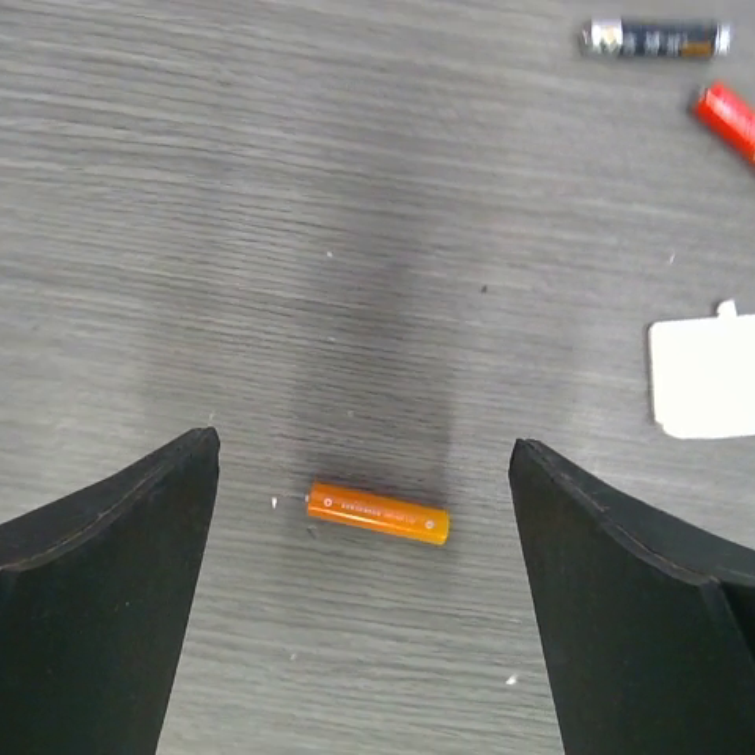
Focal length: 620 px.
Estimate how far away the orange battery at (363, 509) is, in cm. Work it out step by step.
True size ≈ 4.4 cm
Edge pixels: (308, 497), (449, 529)
Size in the image = sqrt((449 - 308)^2 + (529 - 497)^2) = 145 px
Depth = focal length * true size / size in the image = 620 * 4.4 / 145 = 18.8 cm
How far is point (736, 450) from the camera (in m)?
0.194
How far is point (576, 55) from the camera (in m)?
0.189
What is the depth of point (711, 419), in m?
0.192
